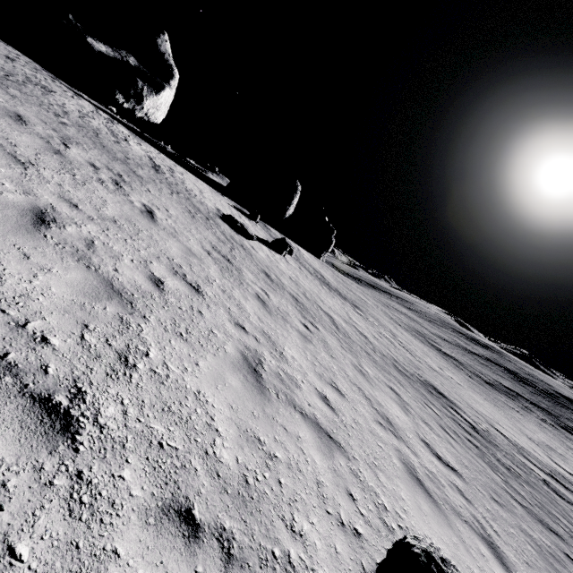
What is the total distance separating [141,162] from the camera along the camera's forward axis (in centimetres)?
1432

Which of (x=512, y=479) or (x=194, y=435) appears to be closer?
(x=194, y=435)

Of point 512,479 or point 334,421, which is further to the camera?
point 512,479

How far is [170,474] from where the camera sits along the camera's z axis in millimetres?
2605

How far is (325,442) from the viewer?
4.74 m

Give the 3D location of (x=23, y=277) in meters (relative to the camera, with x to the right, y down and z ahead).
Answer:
(-3.04, -0.11, 3.32)

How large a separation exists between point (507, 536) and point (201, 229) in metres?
12.5

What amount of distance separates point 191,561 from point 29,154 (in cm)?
805

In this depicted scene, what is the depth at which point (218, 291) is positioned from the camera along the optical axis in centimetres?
721

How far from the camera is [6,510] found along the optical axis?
5.72ft

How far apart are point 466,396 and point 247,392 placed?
22.0m

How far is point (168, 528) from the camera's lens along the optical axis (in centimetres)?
224

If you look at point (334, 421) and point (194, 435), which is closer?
point (194, 435)

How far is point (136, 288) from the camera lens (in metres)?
4.74

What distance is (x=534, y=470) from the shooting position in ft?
44.5

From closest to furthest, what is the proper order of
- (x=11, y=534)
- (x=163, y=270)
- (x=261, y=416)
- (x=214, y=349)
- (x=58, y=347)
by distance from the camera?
(x=11, y=534) < (x=58, y=347) < (x=261, y=416) < (x=214, y=349) < (x=163, y=270)

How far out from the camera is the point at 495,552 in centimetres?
546

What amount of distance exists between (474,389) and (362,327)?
13514 mm

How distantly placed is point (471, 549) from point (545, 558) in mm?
3665

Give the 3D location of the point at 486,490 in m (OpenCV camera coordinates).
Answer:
(5.58, 5.68, 7.99)

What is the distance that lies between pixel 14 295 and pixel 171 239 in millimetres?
5128

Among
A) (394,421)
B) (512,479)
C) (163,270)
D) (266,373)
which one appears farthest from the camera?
(512,479)

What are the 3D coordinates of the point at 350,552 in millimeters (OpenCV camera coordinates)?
(718, 2989, 3215)
